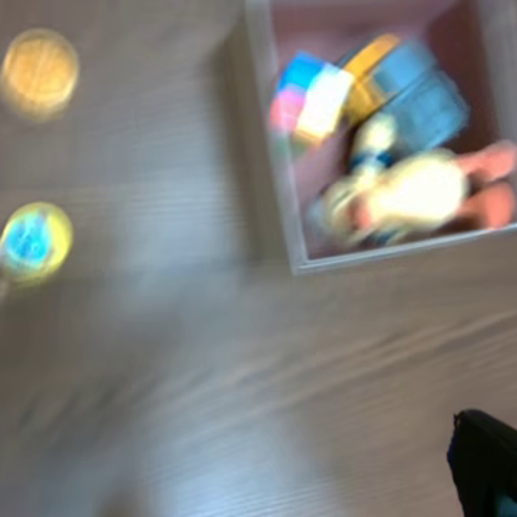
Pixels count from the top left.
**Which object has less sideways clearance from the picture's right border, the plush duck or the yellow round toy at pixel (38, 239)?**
the plush duck

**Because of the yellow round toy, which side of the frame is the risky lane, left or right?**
left

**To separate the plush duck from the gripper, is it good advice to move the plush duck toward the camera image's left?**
no

